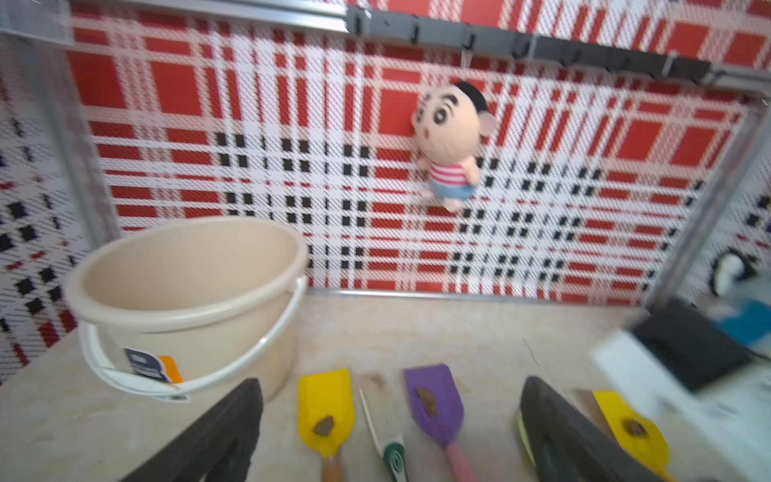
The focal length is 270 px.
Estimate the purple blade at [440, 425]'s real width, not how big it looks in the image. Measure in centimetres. 6.9 centimetres
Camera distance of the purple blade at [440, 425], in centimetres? It's about 34.7 centimetres away.
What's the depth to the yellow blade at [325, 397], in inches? Maybe 14.0 inches.
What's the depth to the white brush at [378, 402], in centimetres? The depth is 37.3 centimetres.
